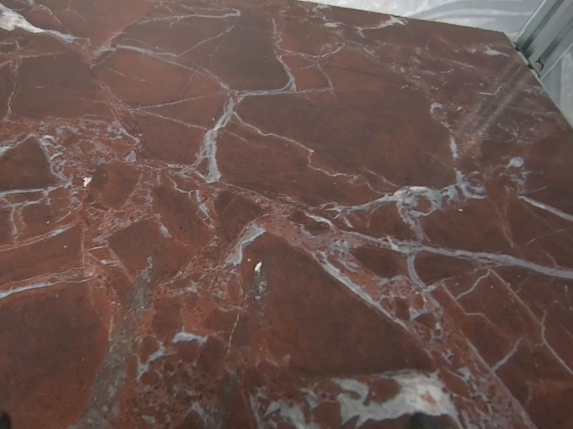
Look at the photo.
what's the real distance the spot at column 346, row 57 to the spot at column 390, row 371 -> Measured point to point, the spot at column 346, row 57 and the spot at column 390, row 371 are 24.0cm apart.
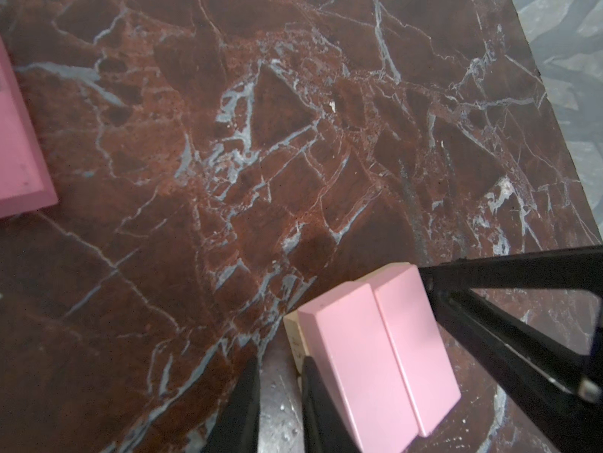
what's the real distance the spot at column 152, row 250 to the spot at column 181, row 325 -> Measured point to point, the spot at column 152, row 250 and the spot at column 181, row 325 are 3.0cm apart.
